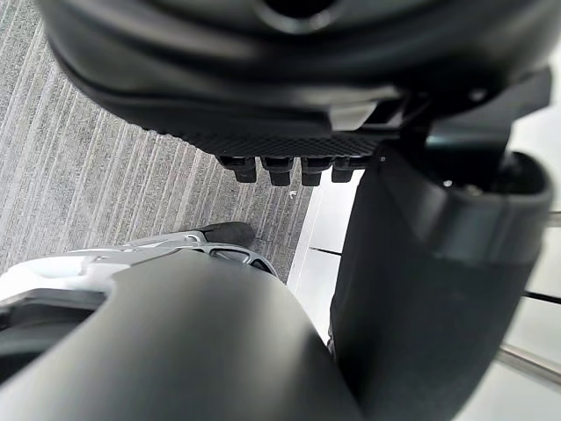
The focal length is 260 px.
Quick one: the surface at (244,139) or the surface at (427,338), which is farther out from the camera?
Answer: the surface at (244,139)
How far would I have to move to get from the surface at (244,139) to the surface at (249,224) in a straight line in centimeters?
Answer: 53.6 cm
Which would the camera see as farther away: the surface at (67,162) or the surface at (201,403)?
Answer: the surface at (67,162)
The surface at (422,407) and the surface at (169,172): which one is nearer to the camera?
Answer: the surface at (422,407)
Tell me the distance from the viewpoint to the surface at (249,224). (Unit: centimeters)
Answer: 60.5 cm
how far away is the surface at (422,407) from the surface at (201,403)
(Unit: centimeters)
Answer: 4.5 cm
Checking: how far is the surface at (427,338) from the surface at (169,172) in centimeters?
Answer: 60.0 cm
